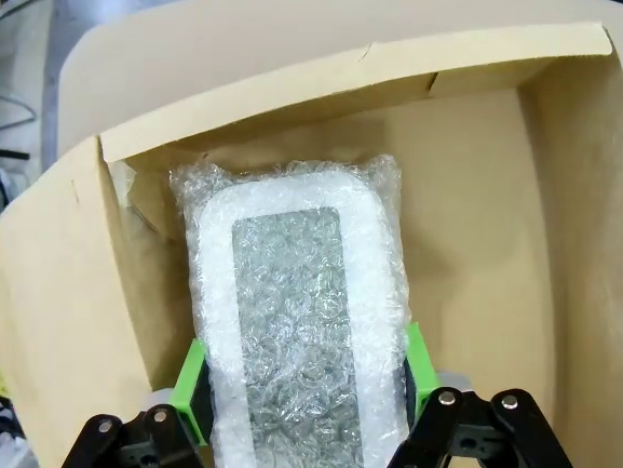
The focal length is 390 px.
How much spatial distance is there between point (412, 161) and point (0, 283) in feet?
0.78

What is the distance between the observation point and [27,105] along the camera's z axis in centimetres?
114.8

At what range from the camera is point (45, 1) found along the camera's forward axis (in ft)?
3.68

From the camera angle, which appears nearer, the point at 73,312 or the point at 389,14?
the point at 73,312

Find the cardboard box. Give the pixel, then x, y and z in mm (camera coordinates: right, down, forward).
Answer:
[493,189], at (98, -24, 194)

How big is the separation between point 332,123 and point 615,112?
0.14 meters

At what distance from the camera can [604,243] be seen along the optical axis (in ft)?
0.48

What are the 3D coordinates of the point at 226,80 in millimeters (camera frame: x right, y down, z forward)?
(-47, -85, 202)

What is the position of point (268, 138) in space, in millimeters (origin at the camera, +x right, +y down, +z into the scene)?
(-22, -49, 198)

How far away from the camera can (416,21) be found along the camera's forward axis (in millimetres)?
192

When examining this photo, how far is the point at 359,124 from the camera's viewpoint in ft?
0.64

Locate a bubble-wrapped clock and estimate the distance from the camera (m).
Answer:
(296, 318), 0.126 m

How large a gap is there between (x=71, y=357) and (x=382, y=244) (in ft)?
0.46

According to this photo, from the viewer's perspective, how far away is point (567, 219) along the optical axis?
178mm

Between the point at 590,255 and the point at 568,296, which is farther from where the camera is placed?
the point at 568,296

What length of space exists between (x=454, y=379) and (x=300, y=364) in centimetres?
5.0

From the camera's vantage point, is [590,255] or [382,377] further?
[590,255]

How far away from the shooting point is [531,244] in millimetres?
194

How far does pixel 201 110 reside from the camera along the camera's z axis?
4.65 inches
